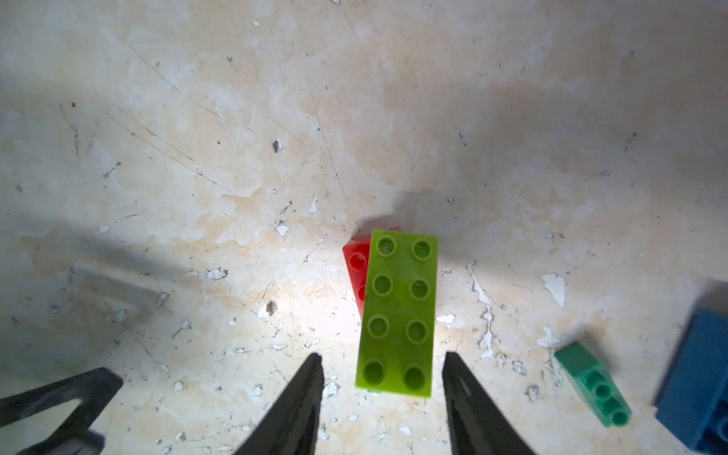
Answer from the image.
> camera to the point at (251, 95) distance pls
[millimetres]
Looks like 147 mm.
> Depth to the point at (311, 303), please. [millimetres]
That's 159 mm.
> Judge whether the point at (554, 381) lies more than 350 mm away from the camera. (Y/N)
N
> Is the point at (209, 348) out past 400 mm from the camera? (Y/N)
N
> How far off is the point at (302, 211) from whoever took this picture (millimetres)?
The point at (302, 211) sits about 152 mm away.
